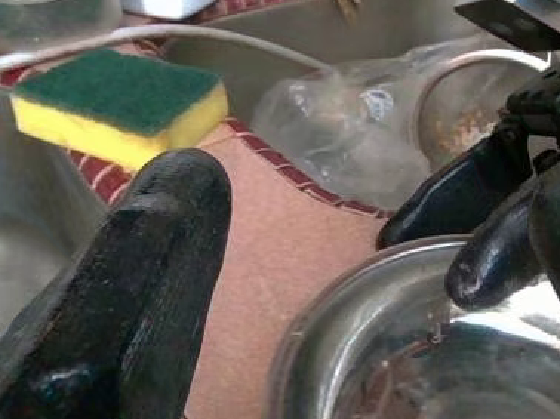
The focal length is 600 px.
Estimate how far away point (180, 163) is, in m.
0.095
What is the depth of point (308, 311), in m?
0.191
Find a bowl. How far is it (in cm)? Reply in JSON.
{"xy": [406, 396], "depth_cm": 19.3}
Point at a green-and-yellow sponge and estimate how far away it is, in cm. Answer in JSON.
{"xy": [113, 107], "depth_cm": 30.6}
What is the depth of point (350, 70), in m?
0.590
